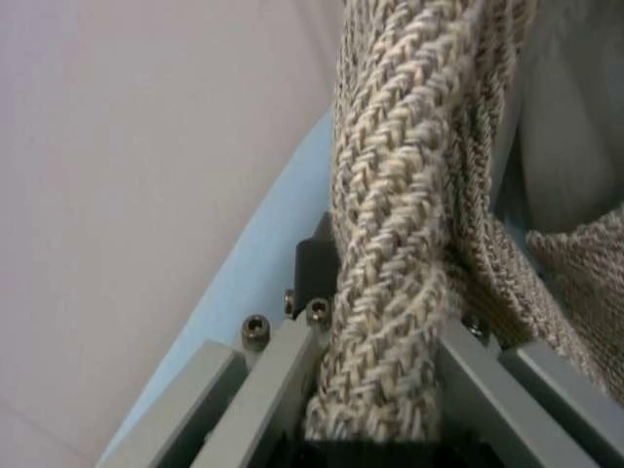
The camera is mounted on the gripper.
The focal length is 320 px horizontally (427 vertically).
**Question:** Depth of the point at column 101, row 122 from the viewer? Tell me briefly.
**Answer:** About 15.9 inches.

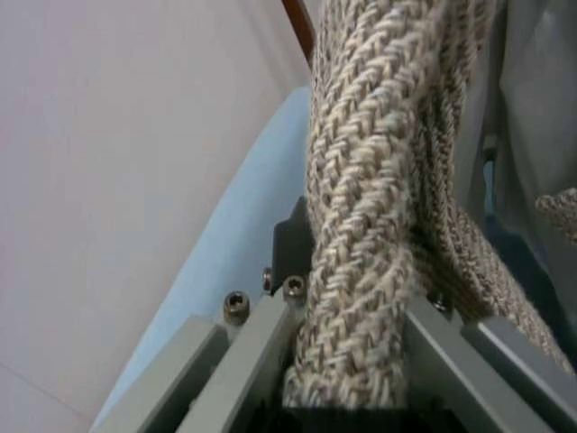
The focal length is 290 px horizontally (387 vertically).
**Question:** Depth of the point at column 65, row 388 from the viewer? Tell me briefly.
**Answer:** About 16.8 inches.

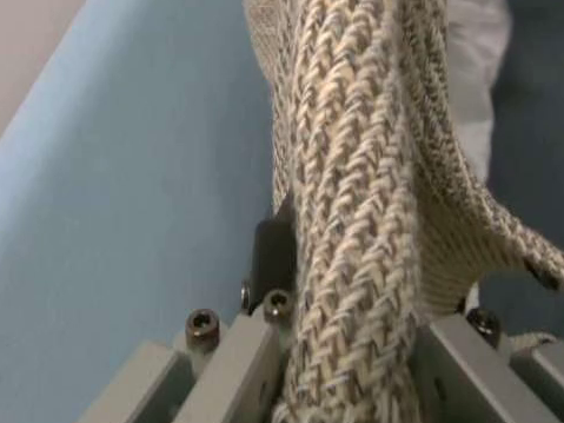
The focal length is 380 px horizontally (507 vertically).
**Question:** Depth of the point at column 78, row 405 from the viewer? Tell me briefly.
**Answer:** About 19.3 inches.

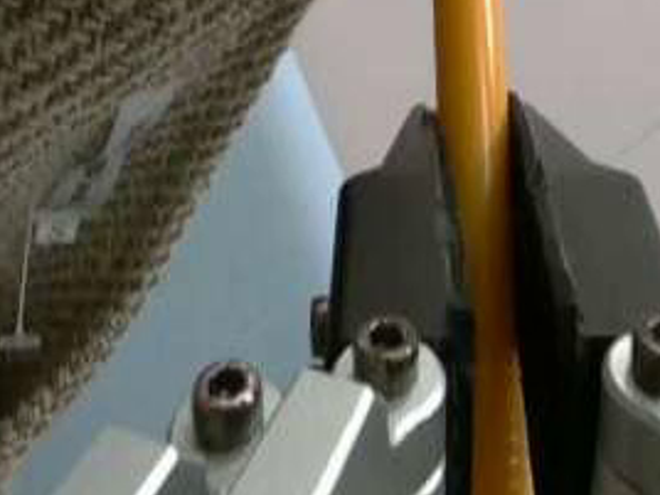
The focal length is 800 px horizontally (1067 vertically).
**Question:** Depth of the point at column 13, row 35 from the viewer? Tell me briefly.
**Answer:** About 5.7 inches.

